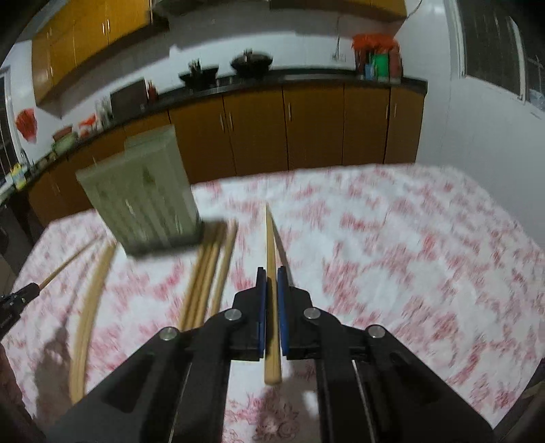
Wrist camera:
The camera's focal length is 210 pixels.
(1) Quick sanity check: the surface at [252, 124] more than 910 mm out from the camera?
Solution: yes
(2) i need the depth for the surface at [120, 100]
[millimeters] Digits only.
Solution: 1358
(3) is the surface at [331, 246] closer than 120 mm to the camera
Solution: no
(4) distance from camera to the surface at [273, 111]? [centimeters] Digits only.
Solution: 122.9
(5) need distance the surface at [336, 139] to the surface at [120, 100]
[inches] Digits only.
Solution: 78.6
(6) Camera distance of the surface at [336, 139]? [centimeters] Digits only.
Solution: 137.7
